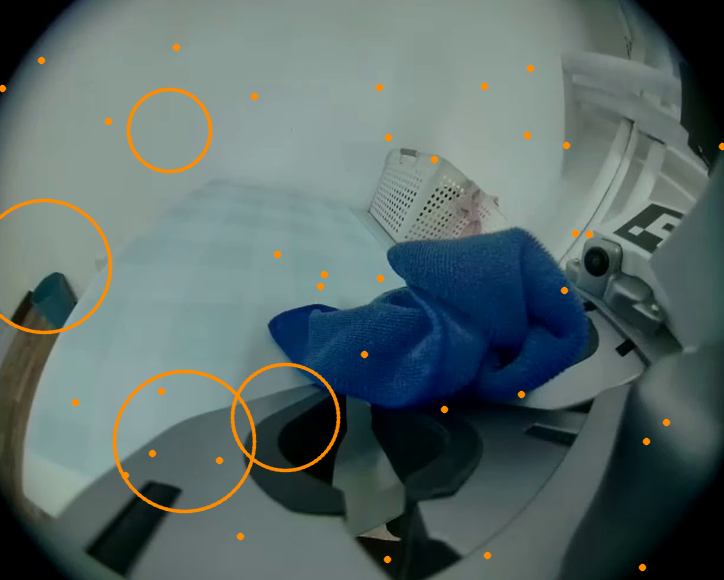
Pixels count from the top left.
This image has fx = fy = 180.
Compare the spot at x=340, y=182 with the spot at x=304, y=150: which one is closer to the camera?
the spot at x=304, y=150
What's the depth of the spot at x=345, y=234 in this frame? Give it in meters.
0.348 metres
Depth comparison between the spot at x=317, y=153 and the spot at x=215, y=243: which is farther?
the spot at x=317, y=153
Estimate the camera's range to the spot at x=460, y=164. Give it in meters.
0.517 metres
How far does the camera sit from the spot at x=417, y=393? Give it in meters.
0.071 metres
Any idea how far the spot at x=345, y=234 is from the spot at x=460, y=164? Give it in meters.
0.544 metres
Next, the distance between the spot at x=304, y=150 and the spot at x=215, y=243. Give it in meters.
0.374 metres
